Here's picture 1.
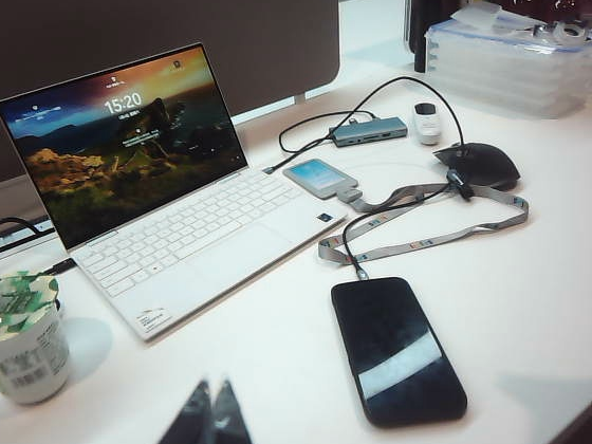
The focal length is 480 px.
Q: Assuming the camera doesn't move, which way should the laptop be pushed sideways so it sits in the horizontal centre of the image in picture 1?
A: Right.
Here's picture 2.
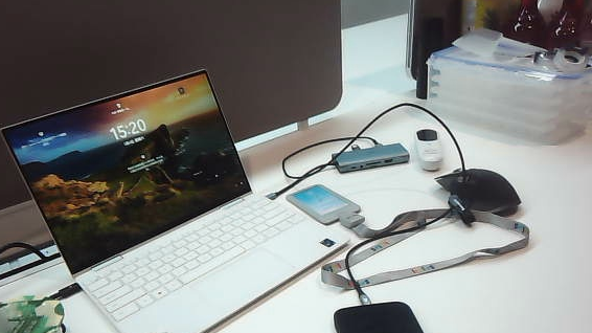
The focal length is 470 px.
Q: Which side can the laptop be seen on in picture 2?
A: Left.
